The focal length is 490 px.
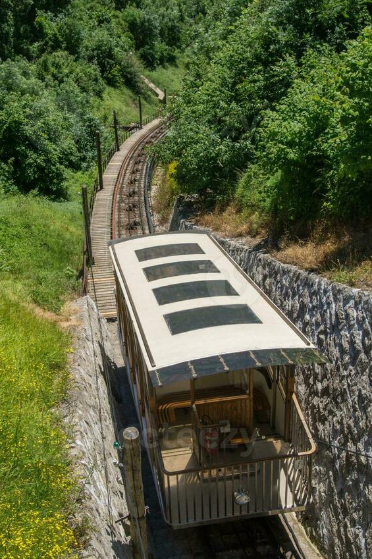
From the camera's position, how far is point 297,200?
37.2ft

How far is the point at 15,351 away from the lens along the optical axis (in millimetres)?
7998

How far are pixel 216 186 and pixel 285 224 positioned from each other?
18.1 feet

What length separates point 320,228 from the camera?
414 inches

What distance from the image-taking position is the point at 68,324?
10.8 metres

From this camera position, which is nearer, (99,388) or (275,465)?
(275,465)

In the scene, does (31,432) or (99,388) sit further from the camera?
(99,388)

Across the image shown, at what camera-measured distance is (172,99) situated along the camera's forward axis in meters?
23.0

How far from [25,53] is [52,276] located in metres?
34.9

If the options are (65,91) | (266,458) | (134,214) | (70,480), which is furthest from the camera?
(65,91)

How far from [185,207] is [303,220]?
8407 millimetres

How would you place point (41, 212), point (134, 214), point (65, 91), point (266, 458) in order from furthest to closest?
point (65, 91) → point (134, 214) → point (41, 212) → point (266, 458)

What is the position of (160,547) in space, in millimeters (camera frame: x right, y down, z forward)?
(-432, 4515, 8079)

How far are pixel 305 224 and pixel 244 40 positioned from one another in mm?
10499

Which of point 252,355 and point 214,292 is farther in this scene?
point 214,292

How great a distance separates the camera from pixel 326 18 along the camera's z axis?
1612cm

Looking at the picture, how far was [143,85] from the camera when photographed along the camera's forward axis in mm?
54101

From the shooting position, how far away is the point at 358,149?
8.68 m

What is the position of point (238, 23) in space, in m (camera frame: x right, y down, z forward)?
(2.30, -11.18, 21.50)

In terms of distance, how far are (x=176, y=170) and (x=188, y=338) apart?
41.1 feet

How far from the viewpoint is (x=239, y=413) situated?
7473mm

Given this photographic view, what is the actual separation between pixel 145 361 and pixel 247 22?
1930 centimetres

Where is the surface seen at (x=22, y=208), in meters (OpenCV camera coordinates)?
(-6.79, -2.95, 20.12)
